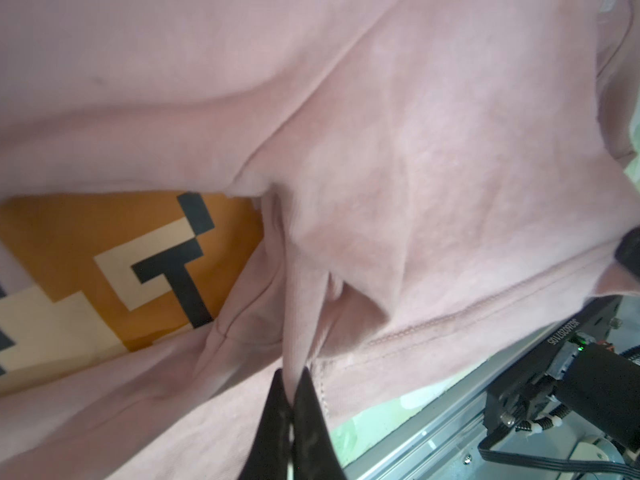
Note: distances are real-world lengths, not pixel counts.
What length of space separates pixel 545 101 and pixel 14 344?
0.181 meters

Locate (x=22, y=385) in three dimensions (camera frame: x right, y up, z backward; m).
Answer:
(-0.090, -0.041, -0.073)

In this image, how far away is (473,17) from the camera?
0.248 feet

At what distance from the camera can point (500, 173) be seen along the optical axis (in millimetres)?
95

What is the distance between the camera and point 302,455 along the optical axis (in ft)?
0.202

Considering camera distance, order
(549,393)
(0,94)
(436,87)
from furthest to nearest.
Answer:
(549,393)
(436,87)
(0,94)

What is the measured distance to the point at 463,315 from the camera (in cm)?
11.0

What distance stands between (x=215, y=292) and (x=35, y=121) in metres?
0.065

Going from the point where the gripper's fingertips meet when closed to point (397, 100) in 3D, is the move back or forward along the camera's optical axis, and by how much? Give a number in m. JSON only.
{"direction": "back", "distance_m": 0.025}

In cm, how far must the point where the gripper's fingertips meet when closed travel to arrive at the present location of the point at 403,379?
5.2

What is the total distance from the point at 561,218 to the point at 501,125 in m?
0.044

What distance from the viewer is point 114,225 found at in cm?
7.3

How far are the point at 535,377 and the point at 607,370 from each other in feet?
0.164

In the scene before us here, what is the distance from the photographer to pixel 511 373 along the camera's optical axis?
259 millimetres

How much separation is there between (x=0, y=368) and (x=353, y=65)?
12.4cm

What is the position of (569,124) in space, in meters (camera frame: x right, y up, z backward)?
(0.089, 0.039, -0.106)

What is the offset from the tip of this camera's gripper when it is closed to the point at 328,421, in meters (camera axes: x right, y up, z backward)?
(0.014, -0.023, -0.021)

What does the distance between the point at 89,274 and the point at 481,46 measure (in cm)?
12.9

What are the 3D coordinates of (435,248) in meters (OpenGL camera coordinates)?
(0.035, -0.002, -0.088)

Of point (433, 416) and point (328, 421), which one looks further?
point (433, 416)

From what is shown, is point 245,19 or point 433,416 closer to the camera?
point 245,19

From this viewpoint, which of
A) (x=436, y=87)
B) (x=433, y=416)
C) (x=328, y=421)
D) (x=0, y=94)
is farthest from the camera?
(x=433, y=416)

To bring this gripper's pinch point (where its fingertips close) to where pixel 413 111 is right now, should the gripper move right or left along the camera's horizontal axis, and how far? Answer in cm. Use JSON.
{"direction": "right", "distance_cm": 3.5}

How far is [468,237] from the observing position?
92mm

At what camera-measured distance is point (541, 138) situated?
10.1 centimetres

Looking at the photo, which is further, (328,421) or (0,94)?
(328,421)

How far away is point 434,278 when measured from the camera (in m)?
0.089
